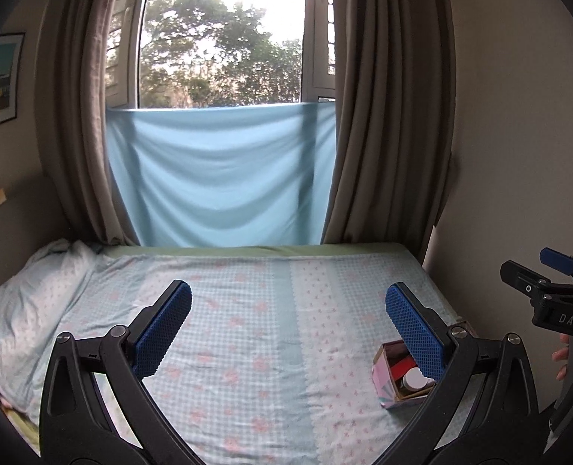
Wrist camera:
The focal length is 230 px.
the surface at 312,136 to the blue cloth near 222,175 dist ... 47.9 cm
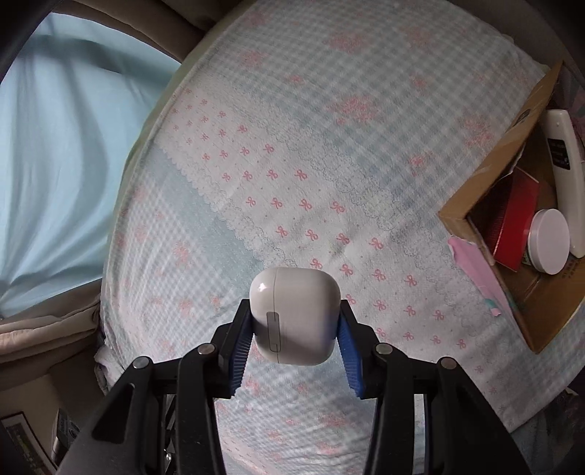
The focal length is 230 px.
the soft bed near 285,154 to the bed sheet near 329,154 dist ... 6.2 cm
